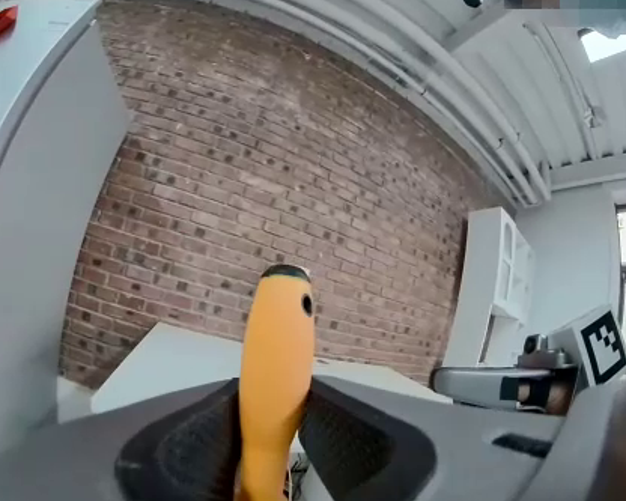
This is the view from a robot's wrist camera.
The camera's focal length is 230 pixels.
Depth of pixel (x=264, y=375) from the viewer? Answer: 7.3cm
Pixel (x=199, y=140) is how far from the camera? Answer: 87.3cm
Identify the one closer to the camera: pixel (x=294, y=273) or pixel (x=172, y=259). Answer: pixel (x=294, y=273)
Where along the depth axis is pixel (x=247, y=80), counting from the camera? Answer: 99.3cm
